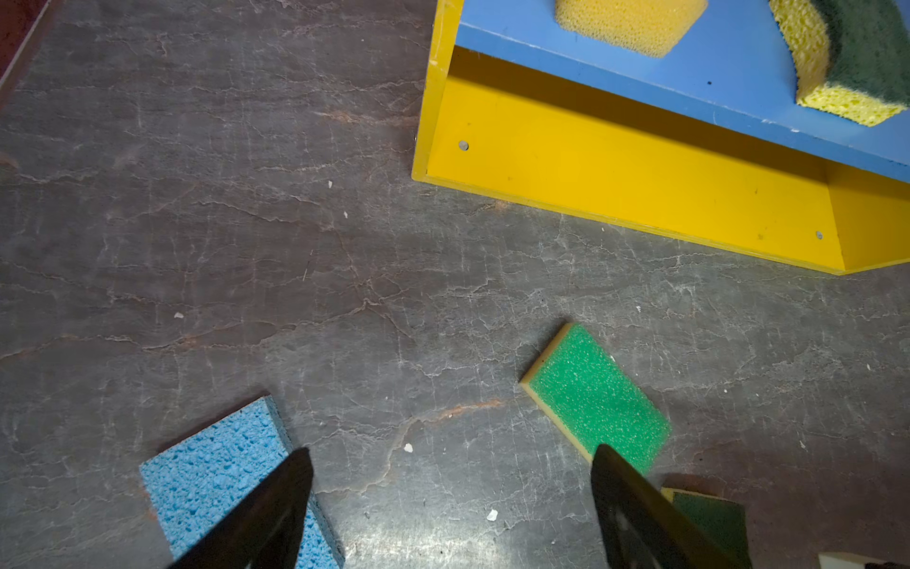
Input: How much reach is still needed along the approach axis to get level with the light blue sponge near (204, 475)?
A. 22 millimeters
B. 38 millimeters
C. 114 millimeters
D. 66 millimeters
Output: D
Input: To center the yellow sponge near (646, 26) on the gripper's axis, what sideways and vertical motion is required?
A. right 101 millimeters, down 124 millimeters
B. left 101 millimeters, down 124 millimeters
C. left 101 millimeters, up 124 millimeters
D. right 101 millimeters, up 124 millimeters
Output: D
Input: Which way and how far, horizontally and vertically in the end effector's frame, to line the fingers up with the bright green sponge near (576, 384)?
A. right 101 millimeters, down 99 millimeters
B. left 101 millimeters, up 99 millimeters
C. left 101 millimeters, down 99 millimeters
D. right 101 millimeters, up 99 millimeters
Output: A
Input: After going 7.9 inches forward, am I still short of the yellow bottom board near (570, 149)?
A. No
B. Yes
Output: B
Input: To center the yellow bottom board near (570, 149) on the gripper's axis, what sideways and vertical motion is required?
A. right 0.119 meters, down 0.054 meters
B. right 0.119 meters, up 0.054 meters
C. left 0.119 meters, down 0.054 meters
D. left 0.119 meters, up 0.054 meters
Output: B
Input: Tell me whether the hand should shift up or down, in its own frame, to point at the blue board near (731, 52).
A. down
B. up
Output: B
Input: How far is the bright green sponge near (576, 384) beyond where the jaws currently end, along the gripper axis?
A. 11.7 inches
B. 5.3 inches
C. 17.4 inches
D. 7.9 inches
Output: B
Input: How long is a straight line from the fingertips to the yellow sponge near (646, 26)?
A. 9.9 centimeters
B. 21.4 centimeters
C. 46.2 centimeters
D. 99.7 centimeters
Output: B
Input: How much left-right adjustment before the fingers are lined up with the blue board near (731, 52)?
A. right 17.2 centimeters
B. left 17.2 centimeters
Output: A
